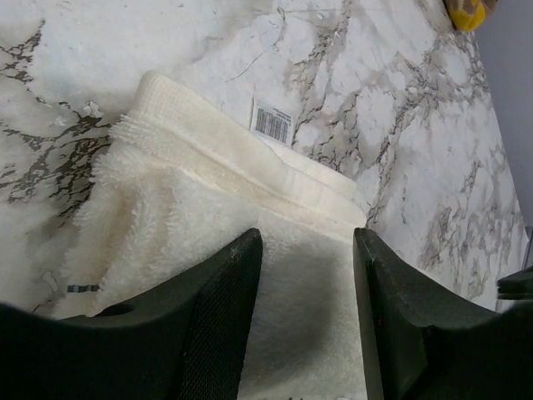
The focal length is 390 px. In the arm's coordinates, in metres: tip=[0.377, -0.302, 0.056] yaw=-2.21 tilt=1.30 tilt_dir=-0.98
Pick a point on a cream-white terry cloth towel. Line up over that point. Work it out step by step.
Cream-white terry cloth towel: at (197, 183)
Going straight down, the gripper lands at: (292, 238)
Error right in the picture ~ -0.040 m
Error up in the picture ~ 0.015 m
Picture right, in the arm's axes = (cos(yaw), sin(yaw)) = (cos(-2.21), sin(-2.21)) = (-0.597, -0.803)
Picture up, in the arm's axes = (-sin(yaw), cos(yaw)) = (0.803, -0.597)
Move = error right * picture right + error up * picture up = -0.040 * (-0.597, -0.803) + 0.015 * (0.803, -0.597) = (0.036, 0.023) m
Target = tip + move = (0.377, -0.302) + (0.036, 0.023) = (0.413, -0.279) m
Length of the move = sqrt(0.036**2 + 0.023**2) = 0.043 m
Already lined up (within 0.02 m)? 0.043 >= 0.02, so no
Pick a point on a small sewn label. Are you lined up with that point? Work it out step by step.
Small sewn label: at (271, 122)
Going straight down, the gripper lands at: (292, 238)
Error right in the picture ~ 0.023 m, ignoring height (the point only appears left of the landing spot because of the viewpoint)
Error up in the picture ~ 0.068 m
Picture right, in the arm's axes = (cos(yaw), sin(yaw)) = (cos(-2.21), sin(-2.21)) = (-0.597, -0.803)
Picture up, in the arm's axes = (-sin(yaw), cos(yaw)) = (0.803, -0.597)
Move = error right * picture right + error up * picture up = 0.023 * (-0.597, -0.803) + 0.068 * (0.803, -0.597) = (0.041, -0.059) m
Target = tip + move = (0.377, -0.302) + (0.041, -0.059) = (0.418, -0.361) m
Length of the move = sqrt(0.041**2 + (-0.059)**2) = 0.072 m
Lined up (within 0.02 m)? 0.072 >= 0.02, so no
